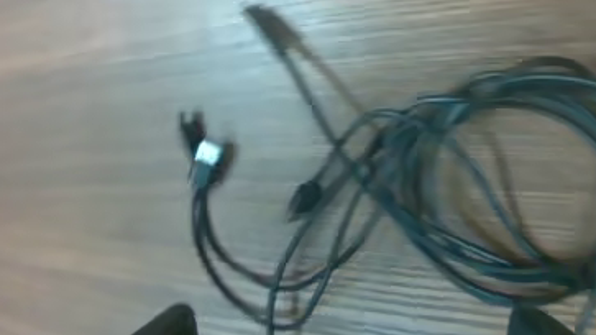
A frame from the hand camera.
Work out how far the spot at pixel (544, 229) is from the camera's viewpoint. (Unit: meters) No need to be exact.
0.23 m or so.
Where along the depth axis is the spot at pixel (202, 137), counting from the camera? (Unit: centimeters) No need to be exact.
That's 33 cm.
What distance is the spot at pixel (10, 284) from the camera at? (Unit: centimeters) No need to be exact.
Maybe 47 cm.
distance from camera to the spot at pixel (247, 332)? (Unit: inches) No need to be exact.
Estimated at 13 in.
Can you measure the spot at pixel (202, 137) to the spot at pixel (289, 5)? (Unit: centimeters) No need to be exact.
About 10 cm, straight-line.
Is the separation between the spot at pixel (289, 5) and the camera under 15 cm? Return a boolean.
False
